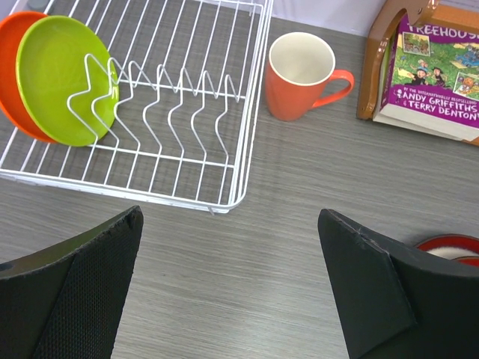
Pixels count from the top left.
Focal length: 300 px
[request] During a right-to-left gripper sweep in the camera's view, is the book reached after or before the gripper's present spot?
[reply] before
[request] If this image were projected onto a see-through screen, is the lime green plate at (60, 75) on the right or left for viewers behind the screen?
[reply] right
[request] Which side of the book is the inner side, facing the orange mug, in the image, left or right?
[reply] left
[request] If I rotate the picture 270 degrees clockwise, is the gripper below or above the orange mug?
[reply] below
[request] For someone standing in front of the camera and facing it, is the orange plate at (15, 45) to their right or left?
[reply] right
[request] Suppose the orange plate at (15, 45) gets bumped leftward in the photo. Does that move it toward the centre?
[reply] no
